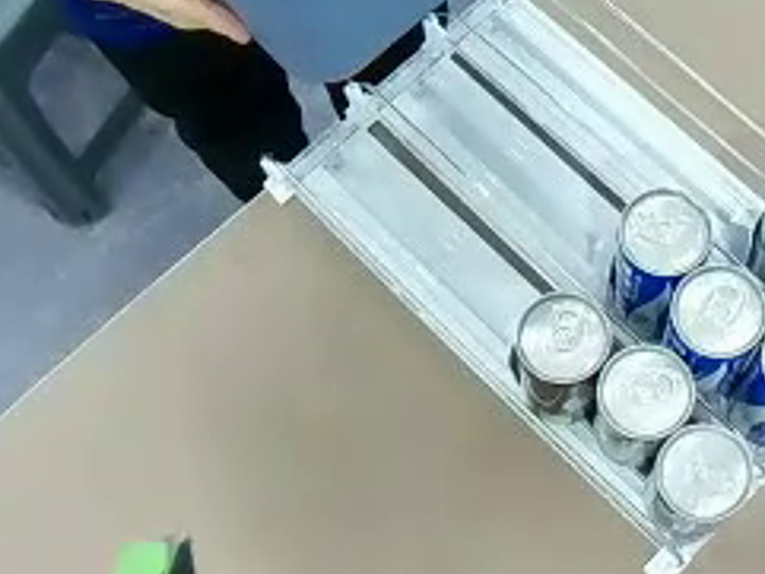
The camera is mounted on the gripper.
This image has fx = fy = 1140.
gripper opening for the blue-and-white can seen at (715, 306) = 5 cm
